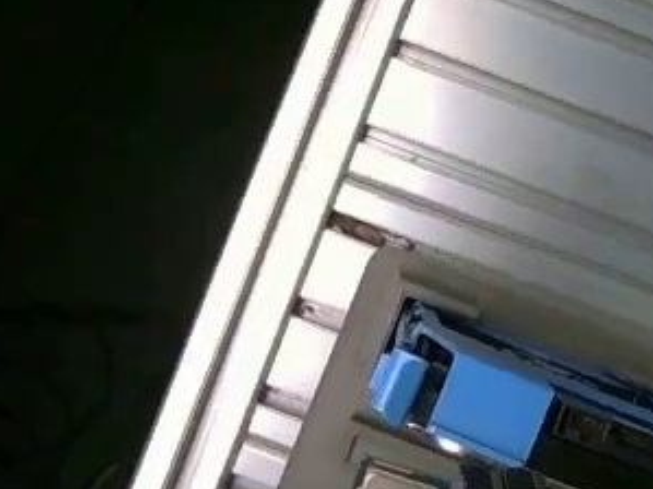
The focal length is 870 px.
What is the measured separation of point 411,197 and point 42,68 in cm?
97.8

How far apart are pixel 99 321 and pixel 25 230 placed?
0.161 meters

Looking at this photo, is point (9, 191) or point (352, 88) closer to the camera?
point (352, 88)

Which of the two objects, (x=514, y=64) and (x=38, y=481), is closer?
(x=514, y=64)

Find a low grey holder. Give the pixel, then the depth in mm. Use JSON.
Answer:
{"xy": [315, 450], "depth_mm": 368}

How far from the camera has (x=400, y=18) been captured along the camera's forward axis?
0.371 metres

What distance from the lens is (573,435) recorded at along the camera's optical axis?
8.43 inches

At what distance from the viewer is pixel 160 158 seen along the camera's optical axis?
121.5 centimetres

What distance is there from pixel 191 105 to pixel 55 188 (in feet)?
0.705

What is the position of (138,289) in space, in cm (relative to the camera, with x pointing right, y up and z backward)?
(-25.1, -5.8, -122.5)

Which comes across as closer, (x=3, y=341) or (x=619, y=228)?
(x=619, y=228)

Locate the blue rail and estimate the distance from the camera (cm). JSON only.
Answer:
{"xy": [472, 400], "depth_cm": 21.3}

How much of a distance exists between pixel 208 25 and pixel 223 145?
0.168m

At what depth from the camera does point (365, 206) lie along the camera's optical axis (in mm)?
372

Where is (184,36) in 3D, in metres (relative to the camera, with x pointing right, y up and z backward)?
(-0.194, 0.289, -1.207)

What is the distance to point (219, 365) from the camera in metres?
0.385

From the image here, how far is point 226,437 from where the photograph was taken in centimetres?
38.0

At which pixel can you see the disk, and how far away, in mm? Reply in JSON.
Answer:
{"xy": [614, 433], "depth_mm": 214}

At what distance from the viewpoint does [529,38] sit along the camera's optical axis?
1.192 ft

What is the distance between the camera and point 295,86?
37.4cm
